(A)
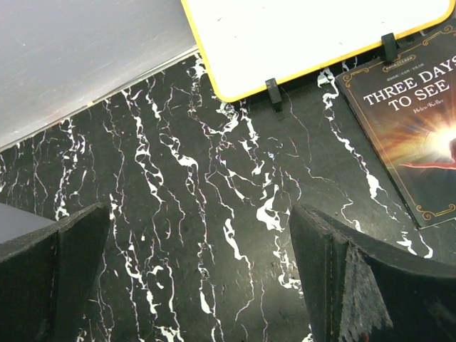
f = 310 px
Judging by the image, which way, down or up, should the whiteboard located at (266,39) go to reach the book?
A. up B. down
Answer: B
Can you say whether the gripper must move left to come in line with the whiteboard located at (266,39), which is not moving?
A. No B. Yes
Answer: A
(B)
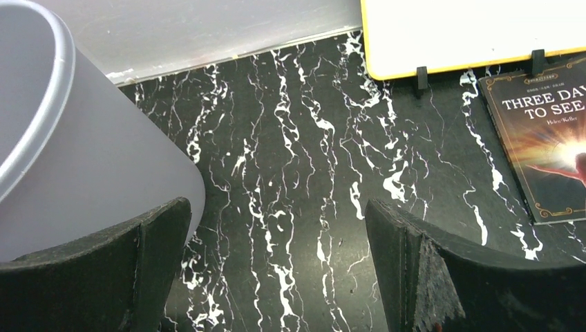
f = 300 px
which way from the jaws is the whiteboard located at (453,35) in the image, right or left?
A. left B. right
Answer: B
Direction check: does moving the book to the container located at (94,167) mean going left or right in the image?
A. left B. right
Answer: A
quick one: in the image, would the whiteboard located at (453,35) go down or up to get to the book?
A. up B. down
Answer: B
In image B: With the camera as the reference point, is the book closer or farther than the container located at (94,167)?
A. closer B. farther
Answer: B
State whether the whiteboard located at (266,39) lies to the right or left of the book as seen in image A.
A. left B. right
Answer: A
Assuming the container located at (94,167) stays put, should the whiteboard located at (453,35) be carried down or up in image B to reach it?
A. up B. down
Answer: B
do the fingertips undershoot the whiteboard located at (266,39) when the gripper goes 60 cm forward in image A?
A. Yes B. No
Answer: B
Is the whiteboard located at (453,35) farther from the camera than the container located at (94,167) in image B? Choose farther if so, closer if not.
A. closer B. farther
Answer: B
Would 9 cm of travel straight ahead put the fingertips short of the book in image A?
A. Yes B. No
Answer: A
